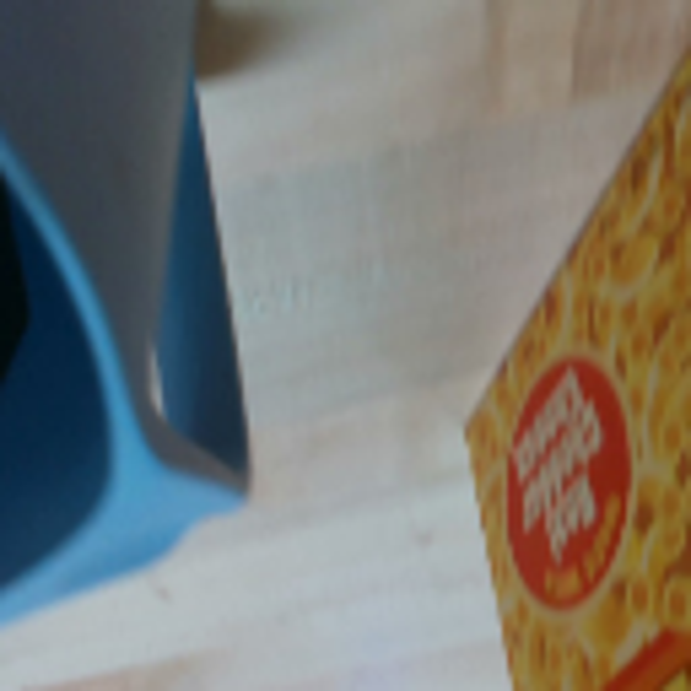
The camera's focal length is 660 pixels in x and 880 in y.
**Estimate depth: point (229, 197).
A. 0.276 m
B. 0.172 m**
B

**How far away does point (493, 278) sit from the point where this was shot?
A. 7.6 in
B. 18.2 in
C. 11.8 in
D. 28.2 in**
A

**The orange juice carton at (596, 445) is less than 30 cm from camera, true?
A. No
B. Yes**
B

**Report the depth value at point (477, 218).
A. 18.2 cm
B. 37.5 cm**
A

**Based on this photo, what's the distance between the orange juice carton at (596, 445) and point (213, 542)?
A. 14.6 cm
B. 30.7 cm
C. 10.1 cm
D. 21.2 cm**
A

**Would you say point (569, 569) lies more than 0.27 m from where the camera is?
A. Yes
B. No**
B

